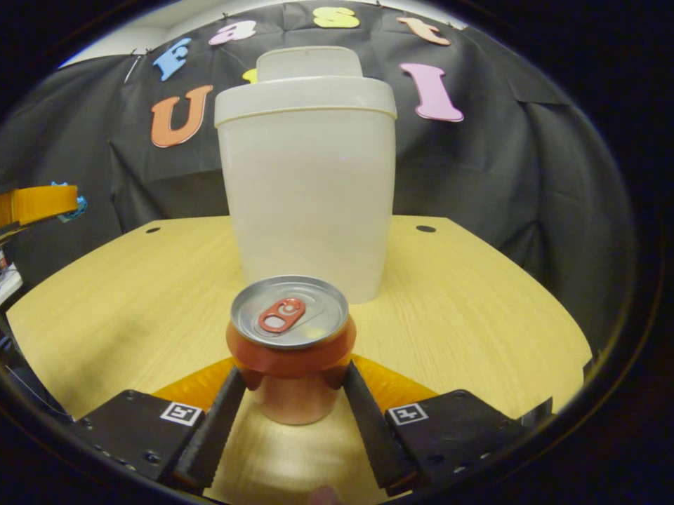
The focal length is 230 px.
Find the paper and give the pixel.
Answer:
(82, 201)

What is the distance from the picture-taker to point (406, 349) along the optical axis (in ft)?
0.67

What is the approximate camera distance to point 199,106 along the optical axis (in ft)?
1.80

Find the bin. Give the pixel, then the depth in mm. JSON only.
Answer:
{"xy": [305, 189], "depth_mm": 220}

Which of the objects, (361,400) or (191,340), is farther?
(191,340)

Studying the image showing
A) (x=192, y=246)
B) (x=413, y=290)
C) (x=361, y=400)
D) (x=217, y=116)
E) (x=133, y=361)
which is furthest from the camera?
(x=192, y=246)

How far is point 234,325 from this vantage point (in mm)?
92

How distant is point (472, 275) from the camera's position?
34.4 centimetres

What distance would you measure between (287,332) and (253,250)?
18.6 centimetres

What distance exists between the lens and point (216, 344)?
187 mm

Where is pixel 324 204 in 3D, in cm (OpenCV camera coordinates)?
(-1.2, -5.7, 22.9)

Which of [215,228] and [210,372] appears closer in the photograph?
[210,372]

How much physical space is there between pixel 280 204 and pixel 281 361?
185 millimetres

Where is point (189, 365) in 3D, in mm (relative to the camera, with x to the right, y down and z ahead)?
(-137, 125, 154)

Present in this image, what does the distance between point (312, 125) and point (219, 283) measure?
27.6cm

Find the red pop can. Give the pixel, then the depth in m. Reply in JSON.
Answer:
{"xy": [289, 330], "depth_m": 0.089}

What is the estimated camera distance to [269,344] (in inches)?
3.16

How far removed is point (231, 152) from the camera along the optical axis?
0.651ft

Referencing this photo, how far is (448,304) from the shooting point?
274mm

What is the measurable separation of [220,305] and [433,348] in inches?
10.35
